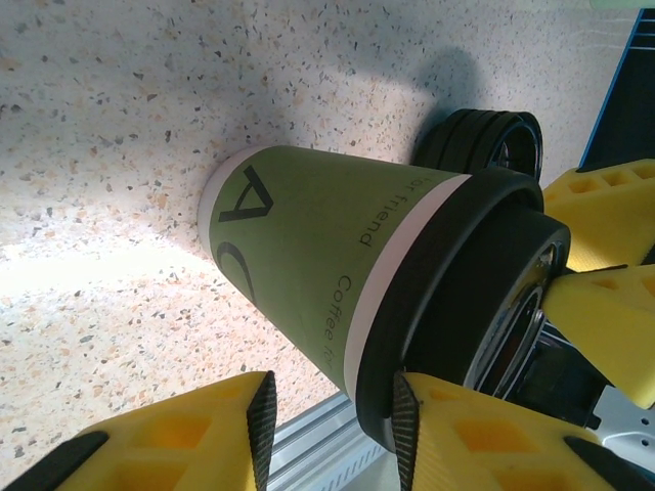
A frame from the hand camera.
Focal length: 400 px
Lining the jaws up with the lid at (453, 299) requires a translation of 2.9 cm to the right and 1.8 cm up.
Counting only the direction the gripper points, the lid at (453, 299) is ahead of the jaw tips by 1.2 cm.
